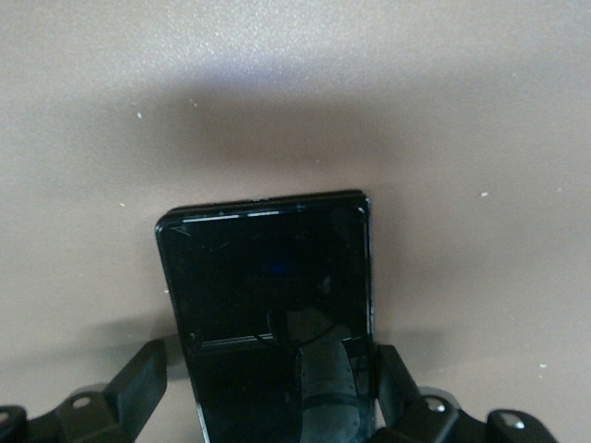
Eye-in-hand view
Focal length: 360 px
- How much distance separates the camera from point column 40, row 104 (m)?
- Close to 0.110 metres.
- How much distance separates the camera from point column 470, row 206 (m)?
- Close to 0.127 metres.
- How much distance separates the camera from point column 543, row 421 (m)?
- Close to 0.165 metres.
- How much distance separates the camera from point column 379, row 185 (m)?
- Close to 0.124 metres.
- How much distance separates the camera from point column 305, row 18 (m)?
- Close to 0.105 metres.
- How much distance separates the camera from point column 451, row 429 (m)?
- Close to 0.096 metres.
